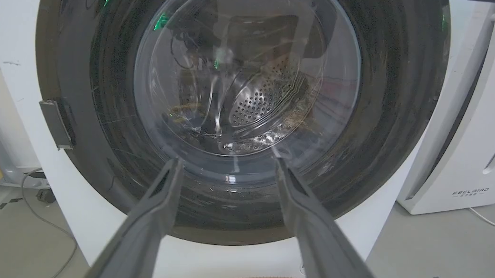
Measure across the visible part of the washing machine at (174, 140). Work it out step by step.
True size ≈ 54.5 cm
Endpoints: (30, 140), (419, 140)
Size in the image = 419 - 30 = 389 px
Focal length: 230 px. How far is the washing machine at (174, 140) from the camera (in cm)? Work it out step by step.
Depth = focal length · true size / size in the image = 230 · 54.5 / 389 = 32.2 cm
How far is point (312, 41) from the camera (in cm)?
31.5
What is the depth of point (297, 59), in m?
0.332
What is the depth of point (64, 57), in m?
0.245
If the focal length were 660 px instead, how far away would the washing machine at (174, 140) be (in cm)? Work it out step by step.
Depth = focal length · true size / size in the image = 660 · 54.5 / 389 = 92.5 cm
